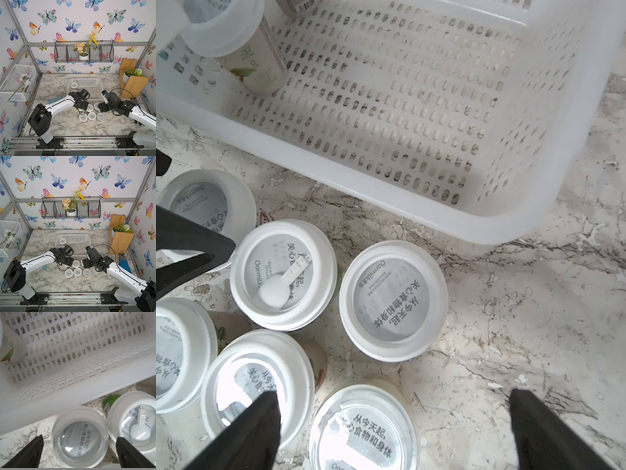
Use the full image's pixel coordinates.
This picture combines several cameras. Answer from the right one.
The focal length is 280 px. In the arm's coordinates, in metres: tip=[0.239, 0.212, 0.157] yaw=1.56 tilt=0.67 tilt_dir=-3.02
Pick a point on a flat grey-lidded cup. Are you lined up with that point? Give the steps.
Flat grey-lidded cup: pixel (363, 439)
Spot straight below the gripper: (402, 367)
Offset right in the image ≈ -0.026 m
Offset up in the image ≈ -0.044 m
Image right, in the arm's axes = (cos(yaw), sin(yaw)) = (cos(1.56), sin(1.56)) = (0.011, 1.000)
Image up, in the arm's axes = (-sin(yaw), cos(yaw)) = (-1.000, 0.011)
Move = offset right × image right + offset up × image up = -0.026 × (0.011, 1.000) + (-0.044) × (-1.000, 0.011) = (0.044, -0.026) m
Target = tip + move = (0.239, 0.212) + (0.044, -0.026) = (0.283, 0.186) m
Distance to move = √(0.044² + (-0.026)²) = 0.051 m
Lined up (within 0.02 m)? 0.051 ≥ 0.02, so no
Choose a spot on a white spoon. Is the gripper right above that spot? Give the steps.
White spoon: pixel (284, 283)
Spot straight below the gripper: (402, 367)
Offset right in the image ≈ -0.080 m
Offset up in the image ≈ 0.046 m
Image right, in the arm's axes = (cos(yaw), sin(yaw)) = (cos(1.56), sin(1.56)) = (0.011, 1.000)
Image up, in the arm's axes = (-sin(yaw), cos(yaw)) = (-1.000, 0.011)
Move = offset right × image right + offset up × image up = -0.080 × (0.011, 1.000) + 0.046 × (-1.000, 0.011) = (-0.047, -0.079) m
Target = tip + move = (0.239, 0.212) + (-0.047, -0.079) = (0.192, 0.133) m
Distance to move = √((-0.047)² + (-0.079)²) = 0.092 m
Lined up (within 0.02 m)? 0.092 ≥ 0.02, so no
